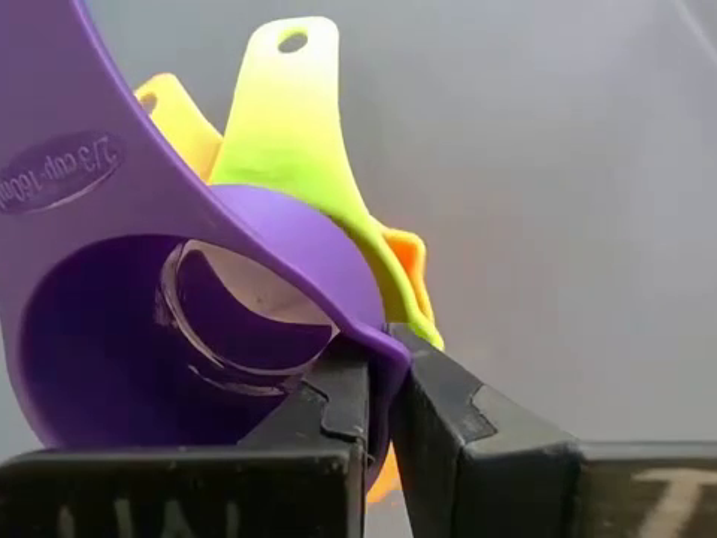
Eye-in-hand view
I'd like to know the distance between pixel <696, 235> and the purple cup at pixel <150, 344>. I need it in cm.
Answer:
18.0 cm
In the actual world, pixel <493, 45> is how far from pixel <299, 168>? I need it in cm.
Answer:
10.2 cm
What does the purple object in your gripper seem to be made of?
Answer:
Smooth plastic
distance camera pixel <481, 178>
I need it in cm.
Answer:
18.0 cm
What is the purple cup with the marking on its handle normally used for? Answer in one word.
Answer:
Measuring
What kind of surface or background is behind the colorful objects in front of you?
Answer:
They are in front of a plain, smooth grey surface.
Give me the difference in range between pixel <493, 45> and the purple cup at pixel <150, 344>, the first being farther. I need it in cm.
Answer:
6.4 cm
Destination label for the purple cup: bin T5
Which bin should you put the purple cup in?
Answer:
Bin T5
